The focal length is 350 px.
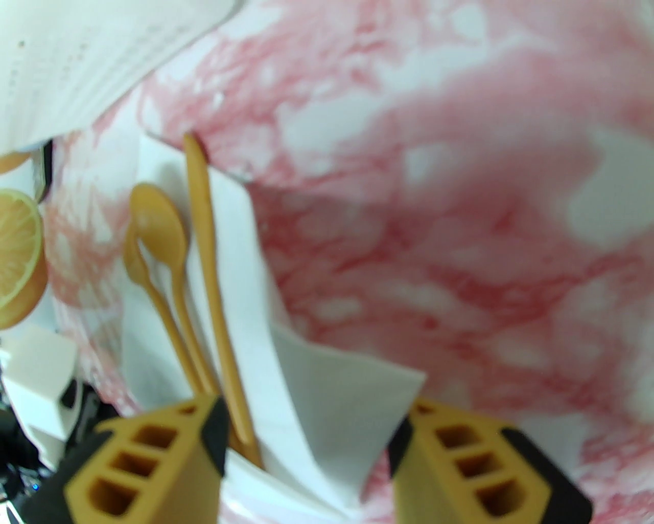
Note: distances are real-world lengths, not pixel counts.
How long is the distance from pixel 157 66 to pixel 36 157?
43.1 centimetres

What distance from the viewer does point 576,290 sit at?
0.210ft

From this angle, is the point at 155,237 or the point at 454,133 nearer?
the point at 454,133

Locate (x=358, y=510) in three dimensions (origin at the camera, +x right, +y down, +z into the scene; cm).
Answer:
(2.3, 11.8, 11.6)

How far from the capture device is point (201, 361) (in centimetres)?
15.6

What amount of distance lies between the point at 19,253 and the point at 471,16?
75.1 centimetres

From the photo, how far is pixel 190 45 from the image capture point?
14.2 centimetres

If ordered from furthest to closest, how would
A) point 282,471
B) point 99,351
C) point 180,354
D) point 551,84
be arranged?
1. point 99,351
2. point 180,354
3. point 282,471
4. point 551,84

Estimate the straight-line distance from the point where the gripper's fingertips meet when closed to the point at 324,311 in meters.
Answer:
0.04

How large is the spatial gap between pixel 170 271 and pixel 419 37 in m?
0.15

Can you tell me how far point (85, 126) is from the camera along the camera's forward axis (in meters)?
0.21

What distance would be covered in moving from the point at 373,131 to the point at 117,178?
0.19 metres

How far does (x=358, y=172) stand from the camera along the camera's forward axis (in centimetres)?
9.9

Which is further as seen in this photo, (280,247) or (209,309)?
(209,309)

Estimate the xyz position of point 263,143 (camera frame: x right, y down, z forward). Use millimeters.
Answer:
(-16, -38, 120)

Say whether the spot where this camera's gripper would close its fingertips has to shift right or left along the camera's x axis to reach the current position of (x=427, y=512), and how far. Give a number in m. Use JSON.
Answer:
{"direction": "right", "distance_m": 0.023}

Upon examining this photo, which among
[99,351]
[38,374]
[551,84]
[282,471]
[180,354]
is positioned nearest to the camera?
[551,84]

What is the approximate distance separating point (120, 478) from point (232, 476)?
0.15 meters

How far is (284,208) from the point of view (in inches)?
4.63

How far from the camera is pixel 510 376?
0.08m

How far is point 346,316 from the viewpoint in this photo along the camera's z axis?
0.354 feet

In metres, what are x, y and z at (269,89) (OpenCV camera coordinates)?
(-0.014, -0.058, 0.115)

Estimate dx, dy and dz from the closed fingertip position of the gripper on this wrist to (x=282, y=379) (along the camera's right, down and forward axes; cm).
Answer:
(-1.2, 0.2, 3.5)

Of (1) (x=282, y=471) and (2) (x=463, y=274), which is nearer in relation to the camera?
(2) (x=463, y=274)

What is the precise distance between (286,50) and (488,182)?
0.08 metres

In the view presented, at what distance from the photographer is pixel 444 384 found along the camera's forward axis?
0.09 m

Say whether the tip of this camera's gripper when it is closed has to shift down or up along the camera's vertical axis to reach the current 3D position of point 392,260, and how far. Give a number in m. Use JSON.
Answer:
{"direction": "up", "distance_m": 0.045}
